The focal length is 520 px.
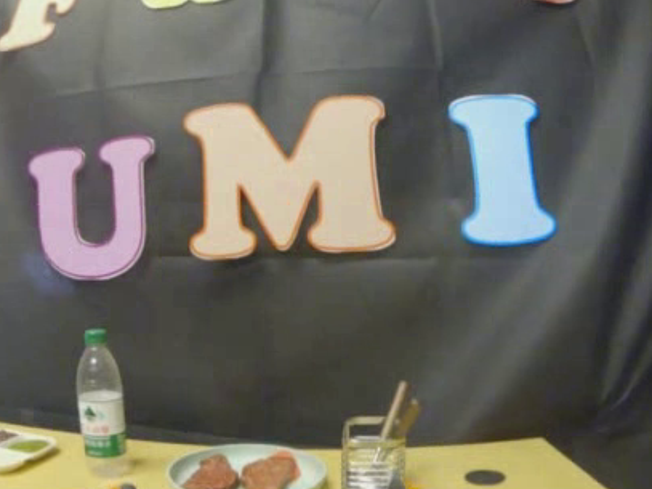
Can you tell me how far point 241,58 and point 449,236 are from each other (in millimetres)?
598

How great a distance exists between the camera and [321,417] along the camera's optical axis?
3.113 feet

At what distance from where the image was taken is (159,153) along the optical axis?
3.411ft

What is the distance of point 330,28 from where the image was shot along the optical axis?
40.89 inches

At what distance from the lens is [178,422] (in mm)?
979

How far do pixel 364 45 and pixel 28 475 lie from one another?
1088 millimetres

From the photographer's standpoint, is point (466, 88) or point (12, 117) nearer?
point (466, 88)

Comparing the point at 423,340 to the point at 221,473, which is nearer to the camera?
the point at 221,473

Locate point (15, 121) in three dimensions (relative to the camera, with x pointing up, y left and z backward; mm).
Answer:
(365, 743, -1091)

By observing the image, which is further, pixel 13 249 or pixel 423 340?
pixel 13 249

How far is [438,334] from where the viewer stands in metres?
0.940

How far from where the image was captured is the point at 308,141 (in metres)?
1.008

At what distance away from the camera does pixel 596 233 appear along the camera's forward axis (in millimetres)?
895

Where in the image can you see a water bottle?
[101, 403]

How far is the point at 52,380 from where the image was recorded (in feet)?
3.302

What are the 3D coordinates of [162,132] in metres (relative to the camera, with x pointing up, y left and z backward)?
(0.275, 0.336, -1.043)

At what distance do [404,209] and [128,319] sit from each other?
1.990ft

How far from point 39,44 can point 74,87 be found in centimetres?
22.3
